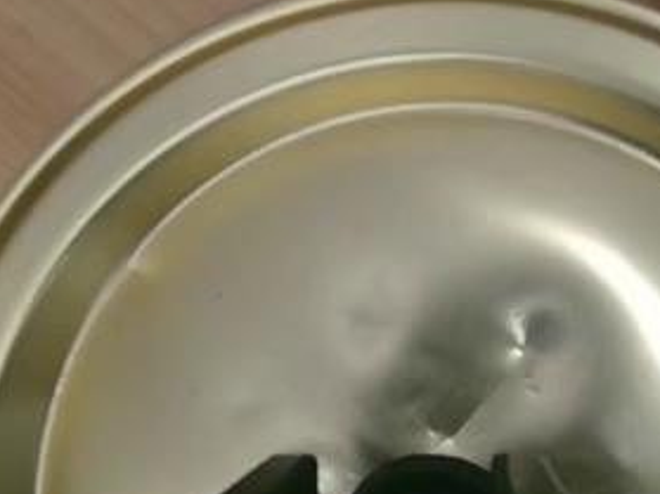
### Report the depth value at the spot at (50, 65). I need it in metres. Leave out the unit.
0.259

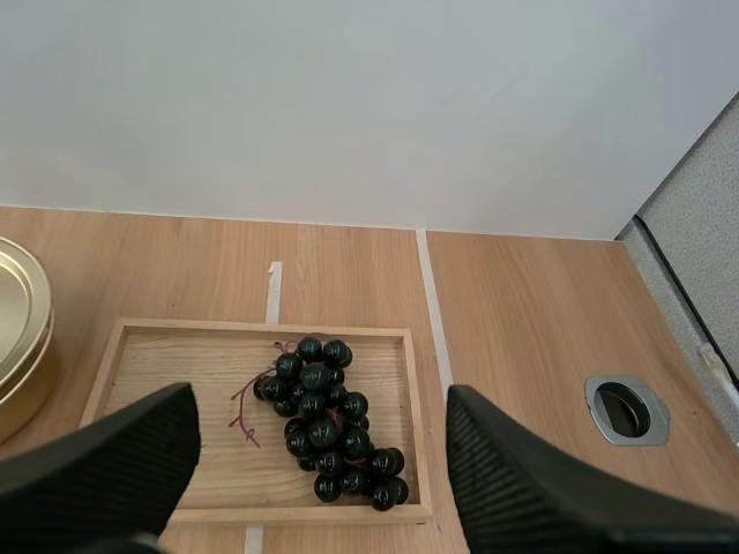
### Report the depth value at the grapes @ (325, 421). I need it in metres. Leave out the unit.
0.322

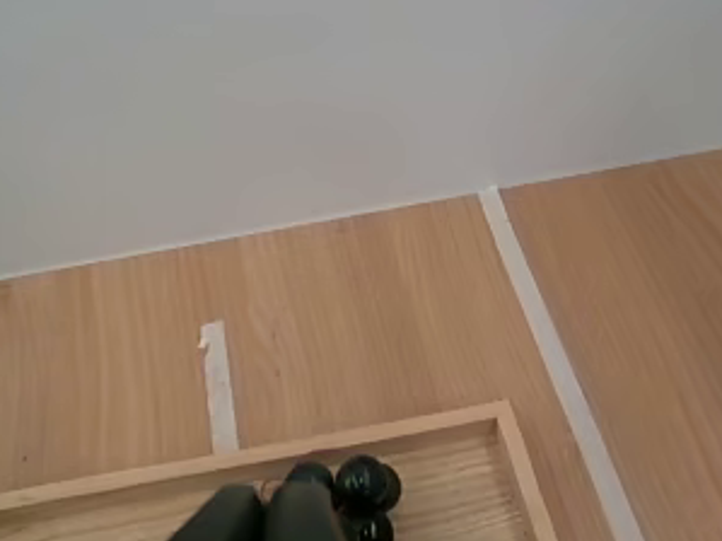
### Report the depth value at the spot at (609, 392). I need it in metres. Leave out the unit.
0.445

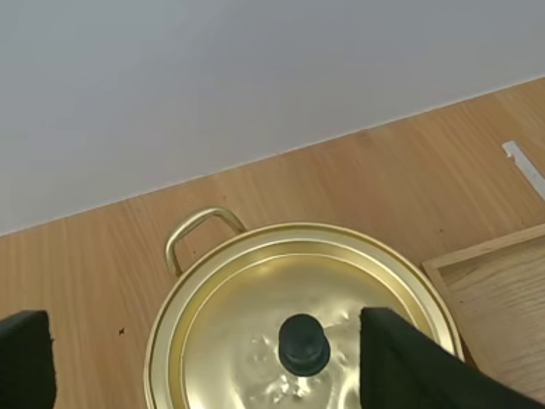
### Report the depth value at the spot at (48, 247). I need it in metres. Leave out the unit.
0.437

